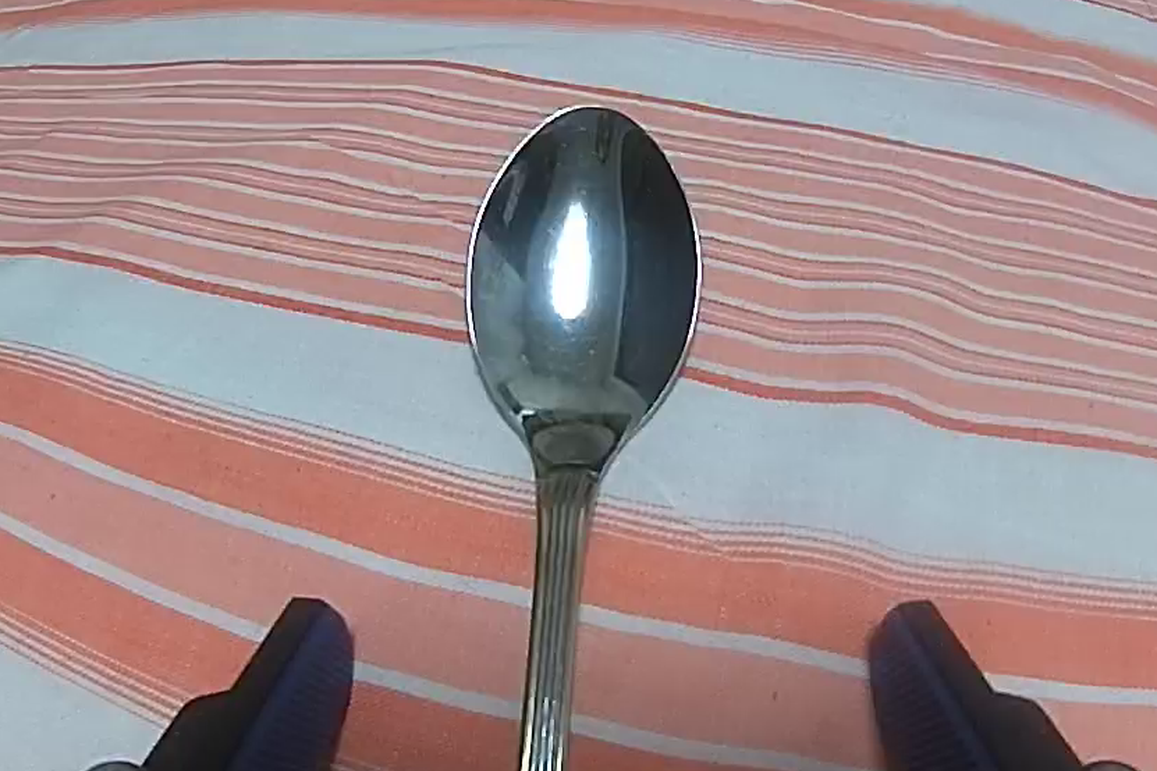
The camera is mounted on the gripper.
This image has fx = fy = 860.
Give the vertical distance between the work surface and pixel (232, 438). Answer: Its height is 0.0 centimetres.
